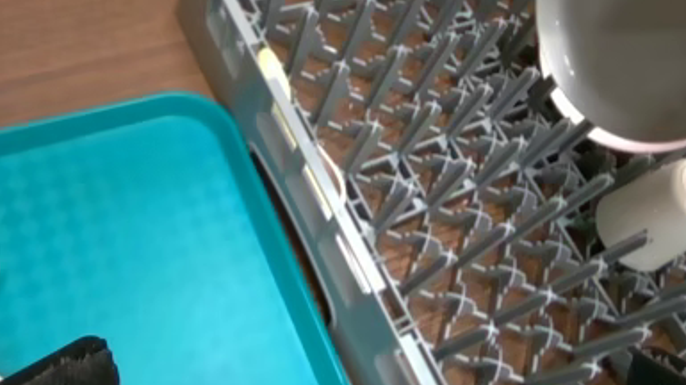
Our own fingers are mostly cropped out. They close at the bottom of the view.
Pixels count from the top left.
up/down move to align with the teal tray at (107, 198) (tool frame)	Down 13.7 cm.
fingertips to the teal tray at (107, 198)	38.0 cm.
